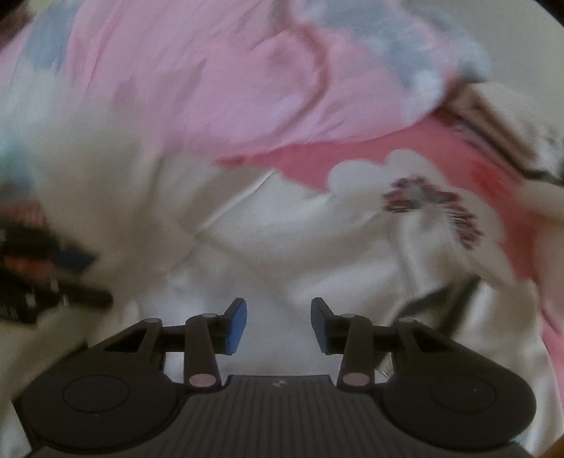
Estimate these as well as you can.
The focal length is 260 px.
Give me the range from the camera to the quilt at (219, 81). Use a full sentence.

Looking through the camera, the quilt at (219, 81) is about 29 cm away.

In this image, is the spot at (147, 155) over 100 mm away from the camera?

yes

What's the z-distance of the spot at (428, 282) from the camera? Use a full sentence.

The depth of the spot at (428, 282) is 18 cm.

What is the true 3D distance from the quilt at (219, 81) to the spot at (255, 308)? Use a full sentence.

The direct distance between the quilt at (219, 81) and the spot at (255, 308) works out to 28 cm.

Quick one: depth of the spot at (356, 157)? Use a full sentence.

The z-distance from the camera to the spot at (356, 157) is 32 cm.

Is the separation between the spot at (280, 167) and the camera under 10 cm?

no

